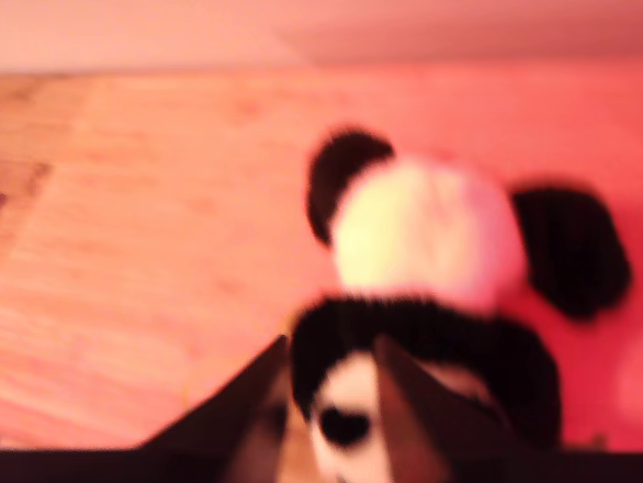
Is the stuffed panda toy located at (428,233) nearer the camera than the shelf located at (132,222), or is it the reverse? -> The stuffed panda toy is closer.
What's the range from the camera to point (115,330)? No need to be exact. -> Around 30 centimeters.
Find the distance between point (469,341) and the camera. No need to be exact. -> About 19 centimeters from the camera.
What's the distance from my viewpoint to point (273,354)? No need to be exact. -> 12 centimeters, roughly.
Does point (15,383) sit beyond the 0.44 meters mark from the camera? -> No.
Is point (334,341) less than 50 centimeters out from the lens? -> Yes.
